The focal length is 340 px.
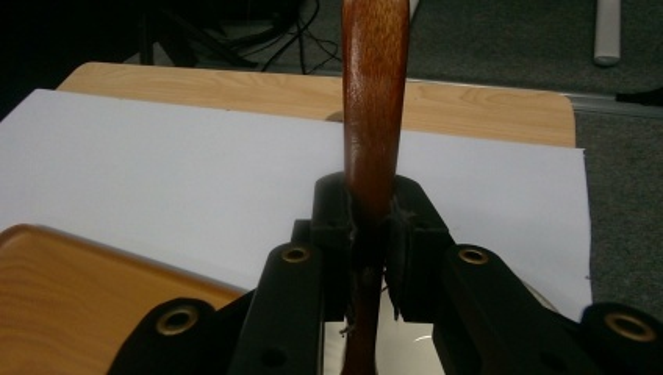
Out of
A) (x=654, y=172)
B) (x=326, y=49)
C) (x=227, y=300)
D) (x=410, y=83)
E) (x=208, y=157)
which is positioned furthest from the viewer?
(x=326, y=49)

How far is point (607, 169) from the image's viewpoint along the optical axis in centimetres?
103.4

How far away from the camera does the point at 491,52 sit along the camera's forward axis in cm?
131.2

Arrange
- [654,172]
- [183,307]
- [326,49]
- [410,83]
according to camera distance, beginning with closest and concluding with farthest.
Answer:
1. [183,307]
2. [410,83]
3. [654,172]
4. [326,49]

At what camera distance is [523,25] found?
1363 millimetres

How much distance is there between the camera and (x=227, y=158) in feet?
1.32

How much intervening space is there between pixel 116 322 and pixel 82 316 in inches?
1.61

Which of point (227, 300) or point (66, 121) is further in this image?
point (66, 121)

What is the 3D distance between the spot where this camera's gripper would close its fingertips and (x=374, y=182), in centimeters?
3.1

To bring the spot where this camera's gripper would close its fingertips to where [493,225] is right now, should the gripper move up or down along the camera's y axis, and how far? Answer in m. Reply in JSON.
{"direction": "down", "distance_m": 0.028}

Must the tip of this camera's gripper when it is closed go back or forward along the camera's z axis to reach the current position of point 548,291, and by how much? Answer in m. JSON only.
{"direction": "forward", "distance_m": 0.150}

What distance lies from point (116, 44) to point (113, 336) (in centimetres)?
135.3

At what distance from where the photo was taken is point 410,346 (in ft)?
0.79

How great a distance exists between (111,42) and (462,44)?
1.36 metres

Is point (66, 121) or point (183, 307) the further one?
point (66, 121)

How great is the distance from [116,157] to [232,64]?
1.23 meters

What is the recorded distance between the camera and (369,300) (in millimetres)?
91

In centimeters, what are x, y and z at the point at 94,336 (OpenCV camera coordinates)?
(-21.8, 13.8, 31.1)

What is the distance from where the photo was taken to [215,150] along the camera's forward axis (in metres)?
0.41

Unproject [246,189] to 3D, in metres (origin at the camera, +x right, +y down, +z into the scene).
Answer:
(-0.093, 0.003, 0.372)

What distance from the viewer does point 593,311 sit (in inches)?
2.27

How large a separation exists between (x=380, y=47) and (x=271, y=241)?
0.931ft

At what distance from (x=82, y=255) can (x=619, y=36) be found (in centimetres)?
171.7

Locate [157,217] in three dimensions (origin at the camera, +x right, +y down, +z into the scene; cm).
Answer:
(-19.2, 3.4, 37.4)

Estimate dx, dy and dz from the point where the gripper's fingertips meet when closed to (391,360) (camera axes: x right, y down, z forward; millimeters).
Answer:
(34, 115, 126)

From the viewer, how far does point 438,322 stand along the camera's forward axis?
77 mm

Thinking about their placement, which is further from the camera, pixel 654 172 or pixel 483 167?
pixel 654 172
